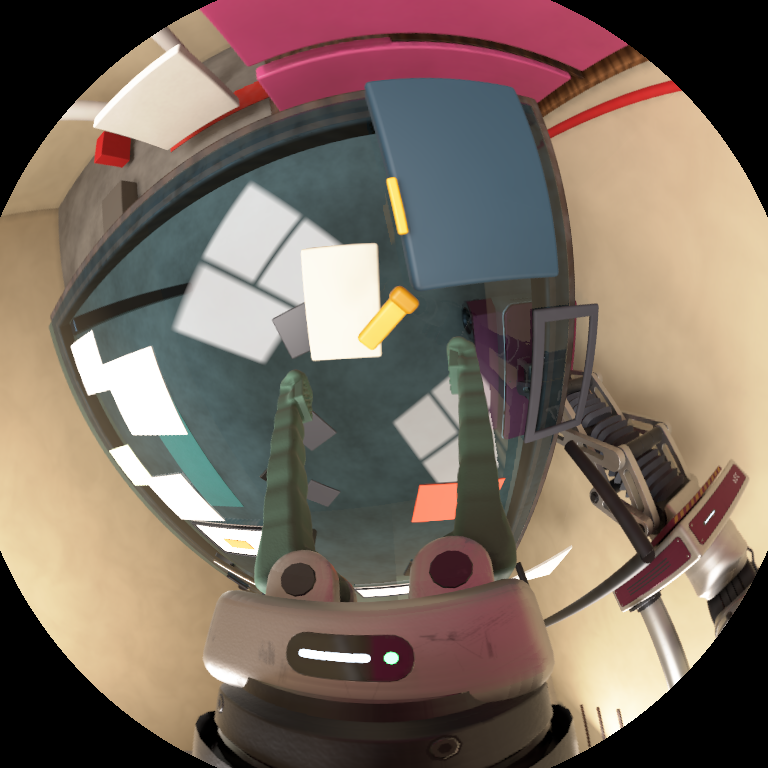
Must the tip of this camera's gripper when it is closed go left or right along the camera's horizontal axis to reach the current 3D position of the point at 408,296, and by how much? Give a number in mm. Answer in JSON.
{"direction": "right", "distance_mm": 27}

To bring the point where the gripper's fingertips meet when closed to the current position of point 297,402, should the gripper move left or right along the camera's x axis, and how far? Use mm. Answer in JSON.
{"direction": "left", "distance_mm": 44}

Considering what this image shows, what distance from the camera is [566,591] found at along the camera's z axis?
1015mm

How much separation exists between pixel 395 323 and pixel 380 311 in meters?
0.018

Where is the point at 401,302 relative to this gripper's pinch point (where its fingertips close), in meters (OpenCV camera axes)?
(0.021, -0.064, 0.050)

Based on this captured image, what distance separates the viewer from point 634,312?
1.886ft

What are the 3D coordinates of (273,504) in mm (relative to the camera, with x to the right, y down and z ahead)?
(-36, 39, 70)

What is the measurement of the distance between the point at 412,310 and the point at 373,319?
0.038 m

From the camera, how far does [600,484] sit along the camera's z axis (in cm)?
32.5

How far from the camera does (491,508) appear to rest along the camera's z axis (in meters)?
0.055

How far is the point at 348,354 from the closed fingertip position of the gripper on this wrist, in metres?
0.144

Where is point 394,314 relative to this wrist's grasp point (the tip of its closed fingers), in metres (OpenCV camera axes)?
(0.015, -0.055, 0.059)

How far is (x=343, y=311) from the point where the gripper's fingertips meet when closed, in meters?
0.141

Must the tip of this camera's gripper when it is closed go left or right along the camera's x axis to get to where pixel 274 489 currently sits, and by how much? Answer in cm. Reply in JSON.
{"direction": "left", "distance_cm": 3.3}

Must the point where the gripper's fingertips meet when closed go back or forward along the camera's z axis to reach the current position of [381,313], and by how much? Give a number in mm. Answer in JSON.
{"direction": "forward", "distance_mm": 59}

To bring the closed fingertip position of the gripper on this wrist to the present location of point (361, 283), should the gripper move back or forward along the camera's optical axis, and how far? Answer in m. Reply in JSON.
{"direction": "forward", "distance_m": 0.100}

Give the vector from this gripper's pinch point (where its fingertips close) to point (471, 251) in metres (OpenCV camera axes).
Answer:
(0.092, -0.121, 0.044)

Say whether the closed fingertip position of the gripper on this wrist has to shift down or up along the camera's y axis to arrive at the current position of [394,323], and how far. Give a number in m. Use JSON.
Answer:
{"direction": "up", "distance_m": 0.047}

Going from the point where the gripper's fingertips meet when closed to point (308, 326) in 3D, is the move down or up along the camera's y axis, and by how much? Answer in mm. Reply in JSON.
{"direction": "up", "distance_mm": 59}

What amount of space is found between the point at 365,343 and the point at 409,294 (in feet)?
0.210
